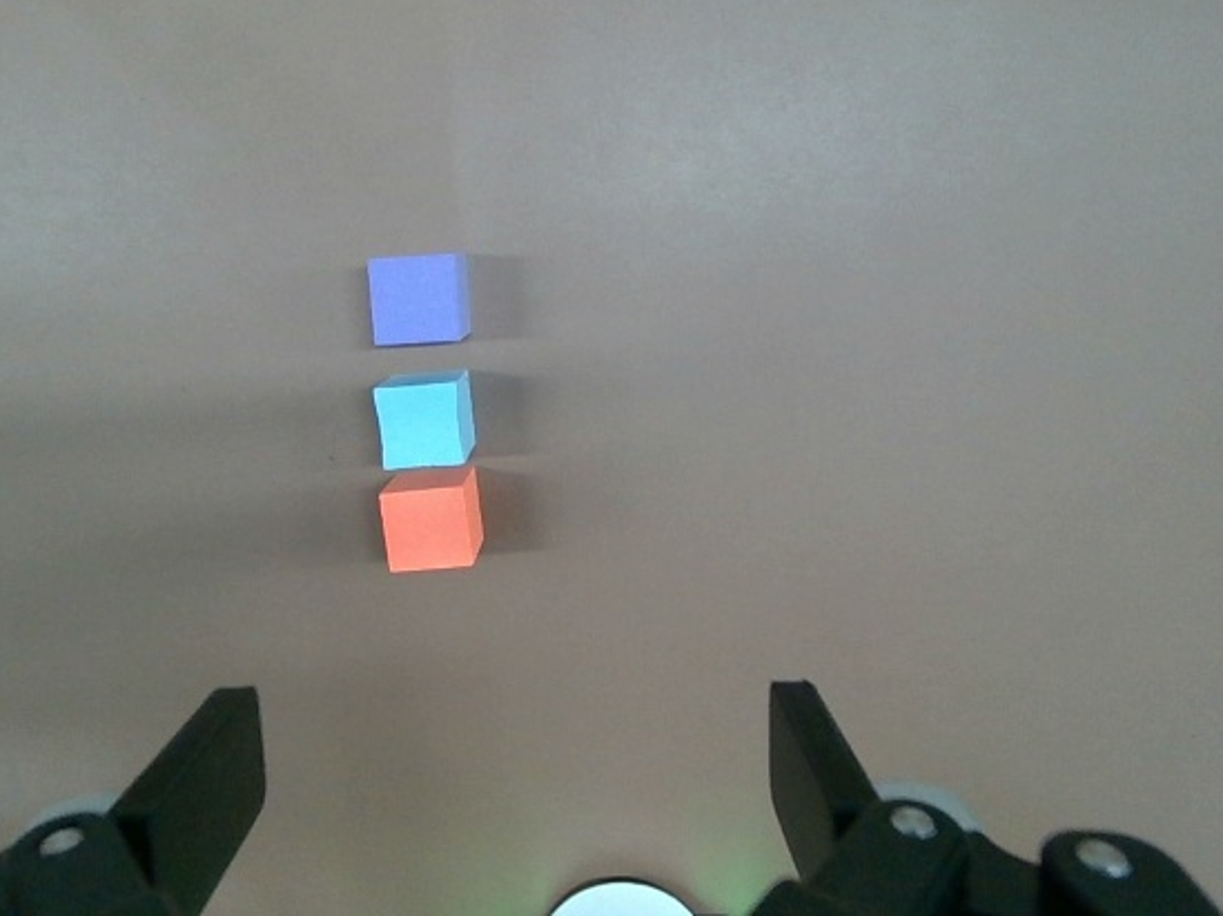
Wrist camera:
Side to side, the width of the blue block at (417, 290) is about 2.7 in.
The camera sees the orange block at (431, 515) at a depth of 24.6 in.
